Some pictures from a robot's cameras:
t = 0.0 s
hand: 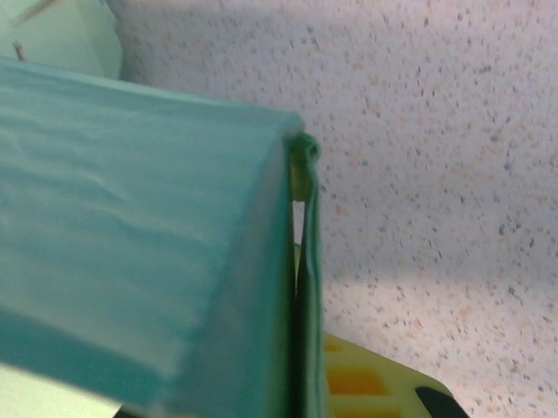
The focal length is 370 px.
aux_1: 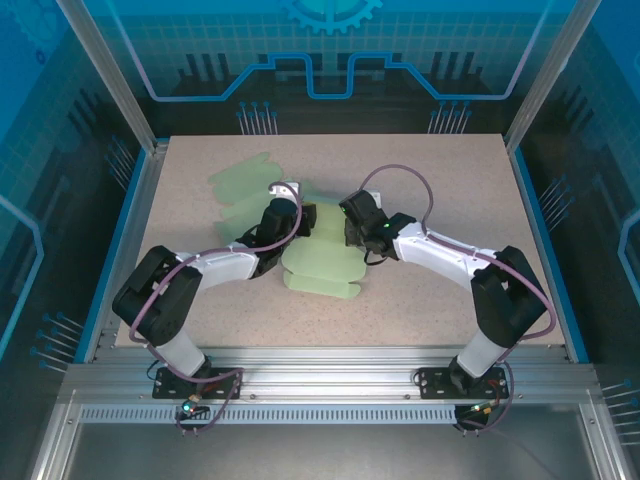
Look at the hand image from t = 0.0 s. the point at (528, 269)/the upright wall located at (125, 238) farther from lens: the point at (528, 269)
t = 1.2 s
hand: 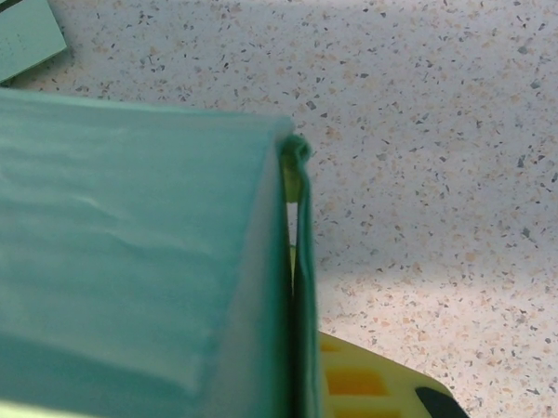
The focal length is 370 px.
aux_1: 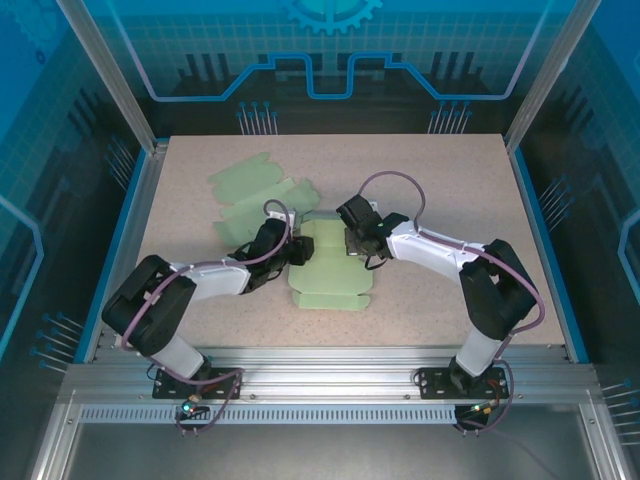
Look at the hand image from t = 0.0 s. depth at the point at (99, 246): 0.144m
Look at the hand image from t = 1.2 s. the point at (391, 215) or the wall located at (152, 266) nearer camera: the wall located at (152, 266)
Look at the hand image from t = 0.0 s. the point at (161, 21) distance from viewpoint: 0.247m
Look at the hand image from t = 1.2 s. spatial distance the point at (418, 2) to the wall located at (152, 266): 0.168m
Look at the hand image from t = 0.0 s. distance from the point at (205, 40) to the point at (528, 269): 0.234m
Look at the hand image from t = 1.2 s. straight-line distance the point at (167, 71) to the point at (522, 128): 0.166m
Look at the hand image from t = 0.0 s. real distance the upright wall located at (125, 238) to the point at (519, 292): 0.192m
